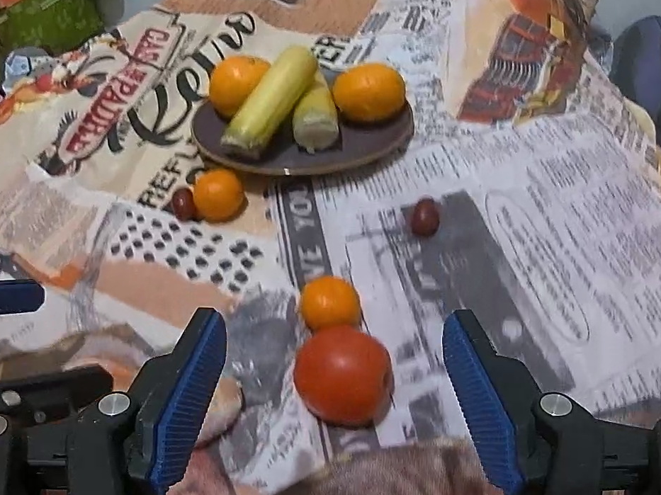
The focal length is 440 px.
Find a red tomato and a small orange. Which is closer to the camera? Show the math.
Red tomato: at (343, 374), depth ≈ 18.9 cm
Small orange: at (330, 302), depth ≈ 23.5 cm
Comparison: 18.9 < 23.5
Answer: red tomato
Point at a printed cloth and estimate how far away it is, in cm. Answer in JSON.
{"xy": [521, 196], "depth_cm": 30.5}
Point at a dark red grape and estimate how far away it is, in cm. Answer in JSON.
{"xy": [183, 203], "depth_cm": 31.2}
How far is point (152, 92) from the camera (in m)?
0.438
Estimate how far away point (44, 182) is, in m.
0.353
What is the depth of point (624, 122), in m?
0.373
